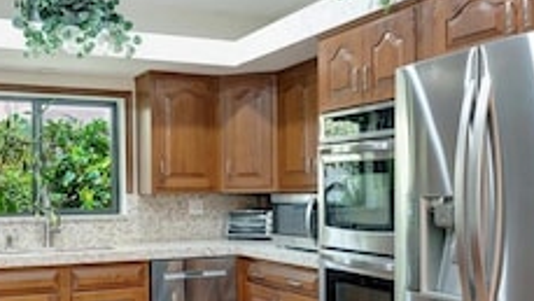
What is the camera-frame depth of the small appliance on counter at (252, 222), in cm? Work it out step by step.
Opposite edges: (226, 224), (273, 224)
Physical span parallel to the image plane ≈ 34.3 cm
Apparent span = 273 - 226 = 47 px
Focal length ≈ 630 px
Distance from the camera = focal length × physical span / apparent span = 630 × 34.3 / 47 = 459.8 cm
